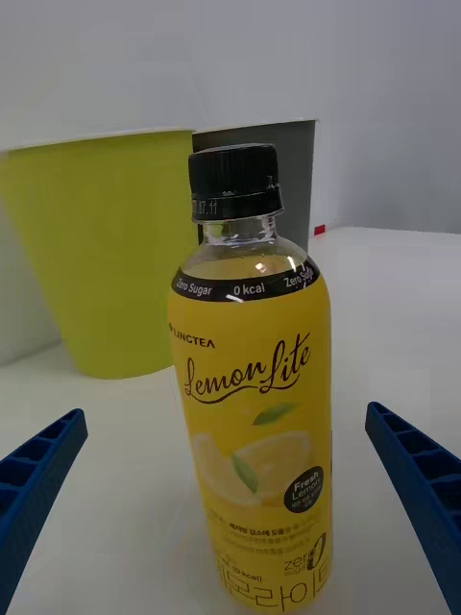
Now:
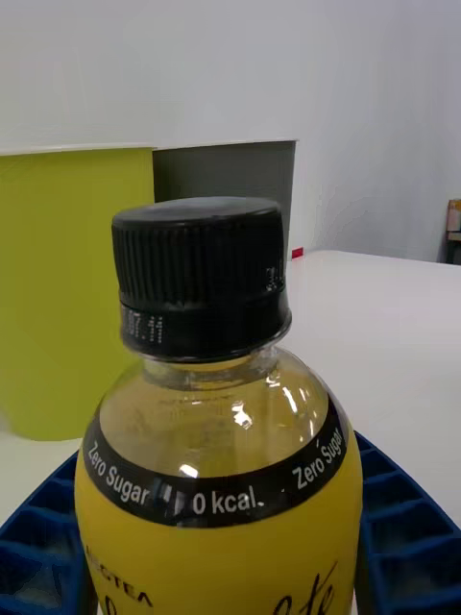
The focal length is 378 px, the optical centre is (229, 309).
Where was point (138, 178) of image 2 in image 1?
[181, 155]
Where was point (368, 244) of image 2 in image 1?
[388, 222]
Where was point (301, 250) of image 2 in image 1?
[322, 227]
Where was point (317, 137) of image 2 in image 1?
[338, 118]
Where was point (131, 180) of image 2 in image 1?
[176, 157]
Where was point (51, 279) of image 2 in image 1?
[113, 239]
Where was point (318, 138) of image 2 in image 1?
[338, 119]
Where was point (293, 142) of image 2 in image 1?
[313, 122]
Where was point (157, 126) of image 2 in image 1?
[190, 111]
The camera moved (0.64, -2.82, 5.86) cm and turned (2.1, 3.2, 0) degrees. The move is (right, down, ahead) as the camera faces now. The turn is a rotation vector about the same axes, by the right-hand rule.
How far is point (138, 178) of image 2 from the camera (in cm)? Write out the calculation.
Same point in image 1: (181, 155)
Lens distortion: small
With the camera's turn undone = (181, 155) rotated by (-2.1, -3.2, 0) degrees = (160, 170)
Shift in x = 160 - 138 = 22 px
Pixels from centre = 160 - 229 = -69 px
Depth = (focal length · move right - pixels from centre · move ahead) / shift = (378 · 0.64 - (-69) · 5.86) / 22 = (241.92 - (-404.34)) / 22 = 646.26 / 22 = 29.4 cm
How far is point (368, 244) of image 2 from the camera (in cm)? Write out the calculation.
Same point in image 1: (388, 222)
Lens distortion: small
With the camera's turn undone = (388, 222) rotated by (-2.1, -3.2, 0) degrees = (363, 238)
Shift in y = 238 - 244 = -6 px, too small to triangulate
Estimated depth ≈ 100.9 cm
